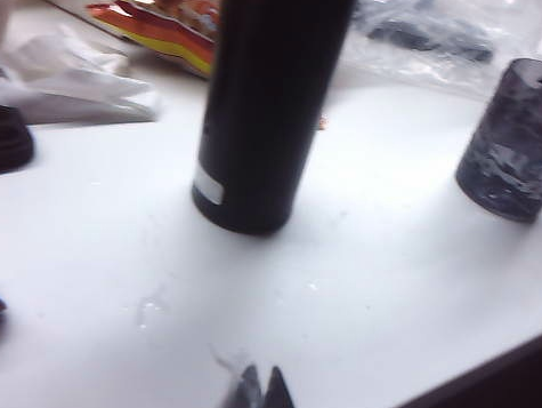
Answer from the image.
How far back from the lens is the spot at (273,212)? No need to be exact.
30 cm
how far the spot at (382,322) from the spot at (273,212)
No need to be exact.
9 cm
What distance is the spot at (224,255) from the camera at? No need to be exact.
29 cm
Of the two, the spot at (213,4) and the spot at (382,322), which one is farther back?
the spot at (213,4)
